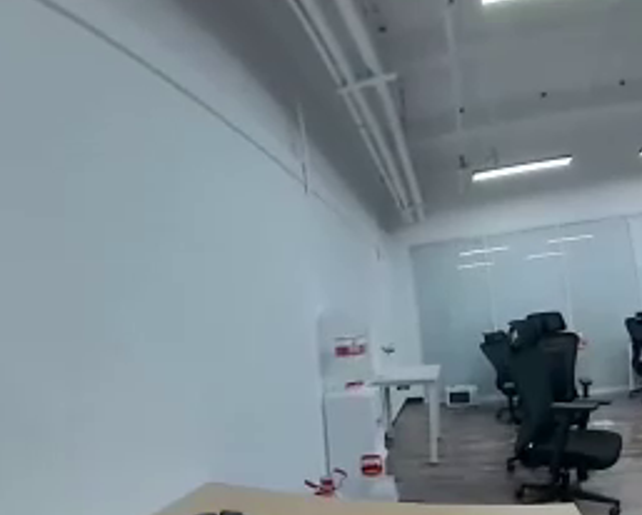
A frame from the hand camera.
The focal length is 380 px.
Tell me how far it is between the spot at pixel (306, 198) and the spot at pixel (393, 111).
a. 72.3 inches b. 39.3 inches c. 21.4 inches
b
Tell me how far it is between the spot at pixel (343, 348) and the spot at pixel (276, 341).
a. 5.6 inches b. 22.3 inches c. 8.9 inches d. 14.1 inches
b
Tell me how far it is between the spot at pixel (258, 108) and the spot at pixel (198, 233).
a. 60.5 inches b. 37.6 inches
b
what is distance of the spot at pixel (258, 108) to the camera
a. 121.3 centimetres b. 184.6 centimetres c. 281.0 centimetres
b
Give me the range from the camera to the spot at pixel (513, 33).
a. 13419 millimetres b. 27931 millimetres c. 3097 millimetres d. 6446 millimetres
c
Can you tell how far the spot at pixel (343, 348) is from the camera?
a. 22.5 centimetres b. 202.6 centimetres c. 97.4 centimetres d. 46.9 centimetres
b
